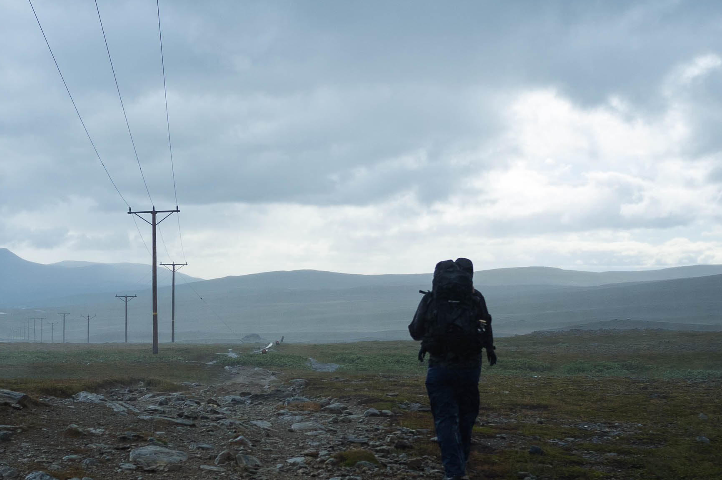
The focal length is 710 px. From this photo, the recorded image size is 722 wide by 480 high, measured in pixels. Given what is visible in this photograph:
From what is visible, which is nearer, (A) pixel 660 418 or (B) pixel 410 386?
(A) pixel 660 418

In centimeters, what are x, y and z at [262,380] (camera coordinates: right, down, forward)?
(-477, 681, 3348)

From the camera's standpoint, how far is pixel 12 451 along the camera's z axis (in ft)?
35.9

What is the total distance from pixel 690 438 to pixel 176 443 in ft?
30.6

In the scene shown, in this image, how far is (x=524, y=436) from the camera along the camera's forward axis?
14.3m

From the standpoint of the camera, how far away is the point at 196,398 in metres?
22.7

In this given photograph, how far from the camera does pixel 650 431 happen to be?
1464 cm

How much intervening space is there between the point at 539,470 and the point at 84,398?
12.2 m

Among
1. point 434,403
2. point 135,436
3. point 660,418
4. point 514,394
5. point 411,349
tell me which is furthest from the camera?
point 411,349

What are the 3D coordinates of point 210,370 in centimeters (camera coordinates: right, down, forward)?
(-880, 768, 4021)

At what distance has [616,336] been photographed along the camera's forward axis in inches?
3005

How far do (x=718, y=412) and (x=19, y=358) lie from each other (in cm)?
4936

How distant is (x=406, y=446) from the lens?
42.7 ft

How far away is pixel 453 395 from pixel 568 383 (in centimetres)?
1986

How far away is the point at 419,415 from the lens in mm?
17433

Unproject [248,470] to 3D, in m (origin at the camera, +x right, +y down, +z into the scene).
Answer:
(-1.87, 3.84, 11.41)

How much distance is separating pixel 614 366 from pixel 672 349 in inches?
719

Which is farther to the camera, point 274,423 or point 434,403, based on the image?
point 274,423

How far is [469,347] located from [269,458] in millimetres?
4656

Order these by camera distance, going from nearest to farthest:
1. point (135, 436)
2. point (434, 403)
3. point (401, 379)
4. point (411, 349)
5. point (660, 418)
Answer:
point (434, 403) < point (135, 436) < point (660, 418) < point (401, 379) < point (411, 349)

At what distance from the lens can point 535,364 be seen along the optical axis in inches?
1665

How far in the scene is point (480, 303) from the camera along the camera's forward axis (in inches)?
428

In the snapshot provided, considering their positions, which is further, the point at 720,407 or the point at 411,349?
the point at 411,349
